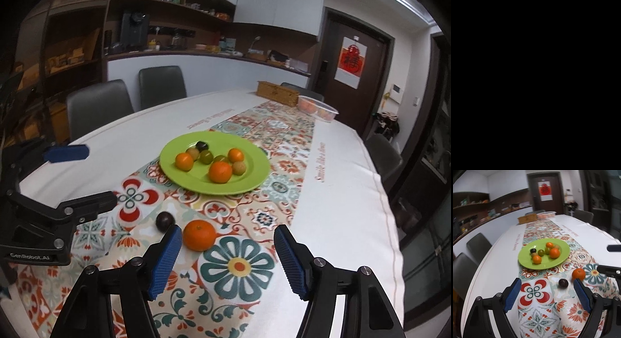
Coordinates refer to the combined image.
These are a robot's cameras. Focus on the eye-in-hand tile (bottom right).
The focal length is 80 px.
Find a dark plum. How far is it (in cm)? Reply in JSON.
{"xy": [563, 282], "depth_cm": 19.4}
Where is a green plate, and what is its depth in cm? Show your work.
Location: (525, 260)
Opposite edges: (517, 258), (570, 249)
Size in pixels = sqrt((570 - 517)**2 + (258 - 249)**2) = 54 px
True size ~ 21.2 cm
Depth = focal length * true size / size in pixels = 80 * 21.2 / 54 = 31.4 cm
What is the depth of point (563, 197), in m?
1.790
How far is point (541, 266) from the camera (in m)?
0.261
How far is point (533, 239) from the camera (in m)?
0.475
